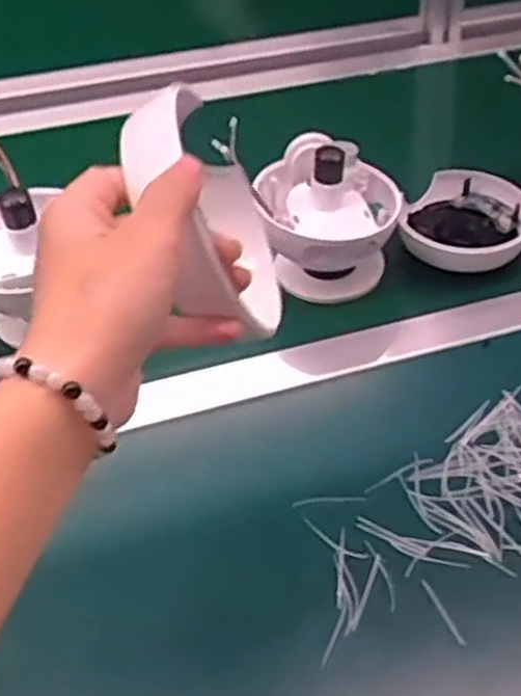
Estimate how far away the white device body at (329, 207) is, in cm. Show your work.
Edge pixels: (325, 134), (325, 304)
True size ≈ 13.8 cm
Size in the image = 304 − 134 = 170 px
Focal length ≈ 820 px
Depth = focal length × true size / size in the image = 820 × 13.8 / 170 = 66.6 cm
